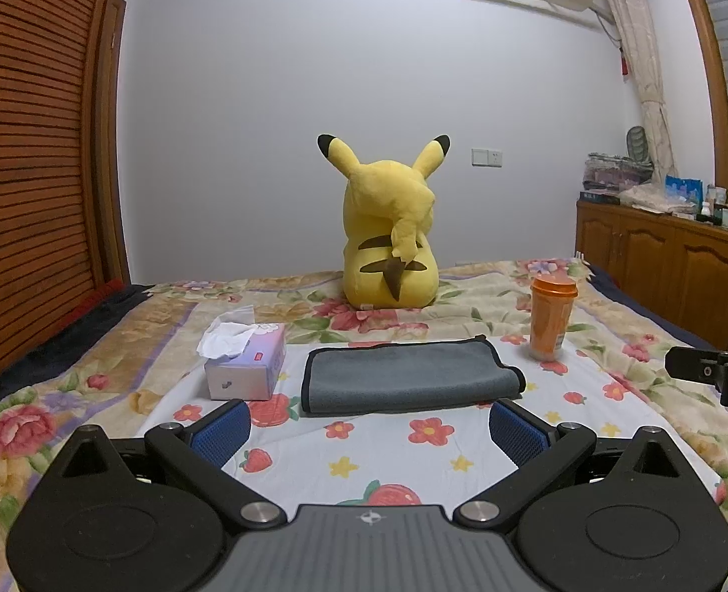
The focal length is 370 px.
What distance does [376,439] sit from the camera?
40.2cm

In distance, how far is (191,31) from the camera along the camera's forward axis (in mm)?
1442

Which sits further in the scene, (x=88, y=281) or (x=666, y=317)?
(x=666, y=317)

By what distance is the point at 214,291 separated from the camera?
3.326 ft

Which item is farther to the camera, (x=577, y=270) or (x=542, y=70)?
(x=542, y=70)

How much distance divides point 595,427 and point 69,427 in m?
0.695

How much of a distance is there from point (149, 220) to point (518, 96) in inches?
82.36

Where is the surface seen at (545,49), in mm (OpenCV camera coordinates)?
(1020, -1433, 1596)

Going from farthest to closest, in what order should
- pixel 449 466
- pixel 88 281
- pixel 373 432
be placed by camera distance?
pixel 88 281, pixel 373 432, pixel 449 466

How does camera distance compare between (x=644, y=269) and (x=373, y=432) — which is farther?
(x=644, y=269)

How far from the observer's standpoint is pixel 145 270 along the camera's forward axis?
181.9cm

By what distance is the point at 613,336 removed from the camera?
0.683 m

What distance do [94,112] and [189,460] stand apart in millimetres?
1083

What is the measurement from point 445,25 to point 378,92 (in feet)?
1.841

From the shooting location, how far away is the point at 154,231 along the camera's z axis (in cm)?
176.2

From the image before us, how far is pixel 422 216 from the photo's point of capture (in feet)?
2.685

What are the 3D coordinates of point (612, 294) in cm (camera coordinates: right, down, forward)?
(75.6, -1.6, 95.0)

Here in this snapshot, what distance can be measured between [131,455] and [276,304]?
0.892m

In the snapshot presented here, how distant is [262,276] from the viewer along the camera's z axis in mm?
1877

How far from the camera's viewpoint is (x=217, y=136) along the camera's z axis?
1.651m

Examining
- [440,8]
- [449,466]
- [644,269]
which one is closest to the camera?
[449,466]

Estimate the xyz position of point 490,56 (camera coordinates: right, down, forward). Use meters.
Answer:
(0.662, -1.297, 1.613)

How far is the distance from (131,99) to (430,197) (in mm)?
1803
